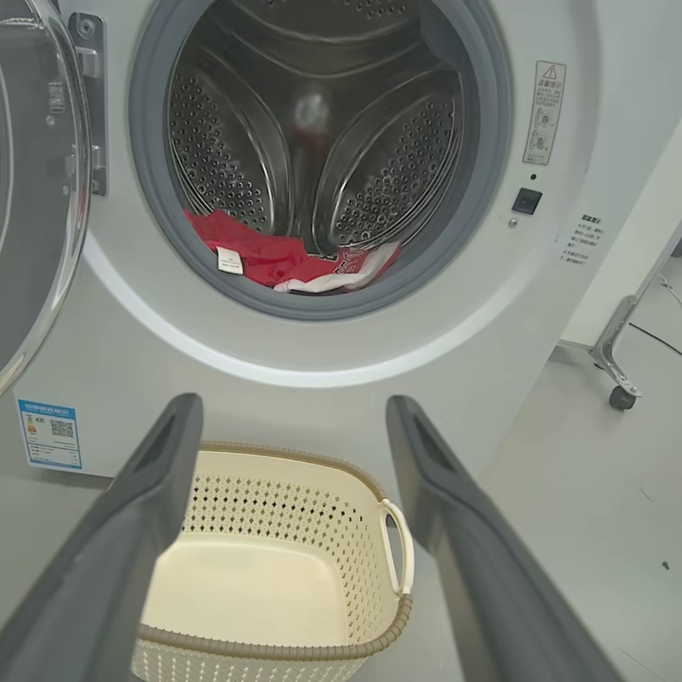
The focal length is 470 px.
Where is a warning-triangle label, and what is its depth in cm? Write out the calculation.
Position in the image: (543, 113)
Edge pixels: (537, 164), (552, 63)
Apparent size = √((552 − 537)² + (164 − 63)²) = 102 px
True size ≈ 7.4 cm
Depth = focal length × true size ÷ apparent size = 470 × 7.4 ÷ 102 = 34.1 cm
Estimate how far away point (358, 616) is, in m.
0.46
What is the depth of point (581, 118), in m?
0.36
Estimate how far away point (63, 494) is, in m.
0.53
